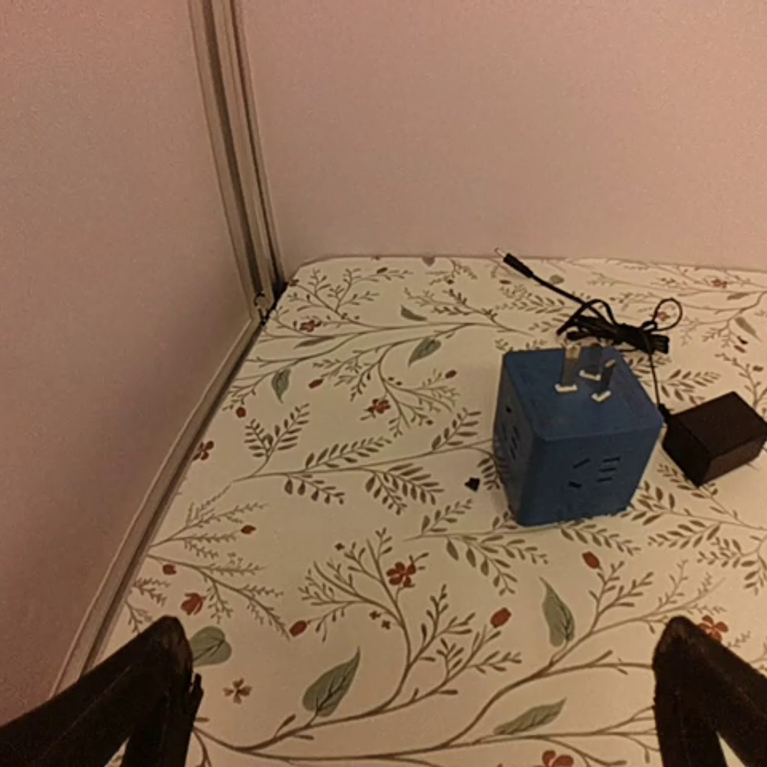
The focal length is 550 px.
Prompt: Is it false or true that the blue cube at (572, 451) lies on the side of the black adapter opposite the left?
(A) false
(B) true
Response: (A)

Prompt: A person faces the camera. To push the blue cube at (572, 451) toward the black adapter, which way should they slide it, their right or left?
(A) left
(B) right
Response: (A)

